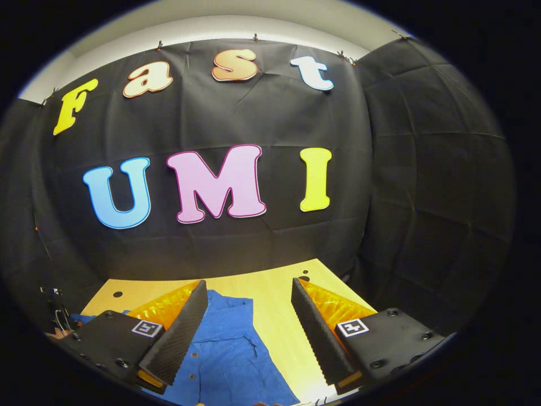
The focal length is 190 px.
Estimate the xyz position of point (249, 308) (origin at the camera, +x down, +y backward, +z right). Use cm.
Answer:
(40.1, -50.4, -5.7)

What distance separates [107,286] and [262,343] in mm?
806

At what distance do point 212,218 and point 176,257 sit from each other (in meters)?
0.267

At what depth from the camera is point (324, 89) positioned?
2.320 feet

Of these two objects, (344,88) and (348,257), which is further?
(348,257)

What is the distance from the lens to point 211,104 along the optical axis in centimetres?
57.8

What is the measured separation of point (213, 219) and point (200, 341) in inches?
19.95

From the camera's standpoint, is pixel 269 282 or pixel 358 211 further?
pixel 358 211

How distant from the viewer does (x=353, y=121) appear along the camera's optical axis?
786 millimetres

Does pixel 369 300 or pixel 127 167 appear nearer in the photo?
pixel 127 167

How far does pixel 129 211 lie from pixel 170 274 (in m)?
0.376

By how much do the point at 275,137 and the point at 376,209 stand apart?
690mm

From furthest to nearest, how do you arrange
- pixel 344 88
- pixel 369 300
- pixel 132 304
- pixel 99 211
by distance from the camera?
pixel 369 300 → pixel 344 88 → pixel 99 211 → pixel 132 304

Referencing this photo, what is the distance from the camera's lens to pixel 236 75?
577mm

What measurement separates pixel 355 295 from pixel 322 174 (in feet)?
1.919

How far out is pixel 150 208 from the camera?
1.946 ft

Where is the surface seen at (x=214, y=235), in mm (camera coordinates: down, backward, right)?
(152, -692, -223)

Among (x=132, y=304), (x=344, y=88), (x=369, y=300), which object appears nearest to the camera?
(x=132, y=304)

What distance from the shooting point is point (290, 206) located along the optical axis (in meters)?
0.758

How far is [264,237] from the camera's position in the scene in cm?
75.6

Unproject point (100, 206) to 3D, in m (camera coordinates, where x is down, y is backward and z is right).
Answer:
(0.010, -0.503, -0.708)

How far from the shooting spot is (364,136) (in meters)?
0.824

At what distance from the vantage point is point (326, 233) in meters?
0.861
